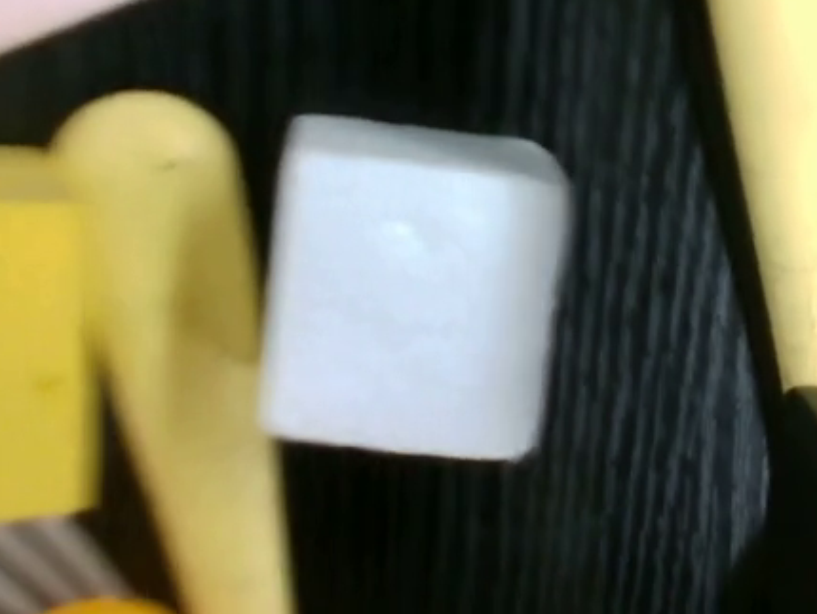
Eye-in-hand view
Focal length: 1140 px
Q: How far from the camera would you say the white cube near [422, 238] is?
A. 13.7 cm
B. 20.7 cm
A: A
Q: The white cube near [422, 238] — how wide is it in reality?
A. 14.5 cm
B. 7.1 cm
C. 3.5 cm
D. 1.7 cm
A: C
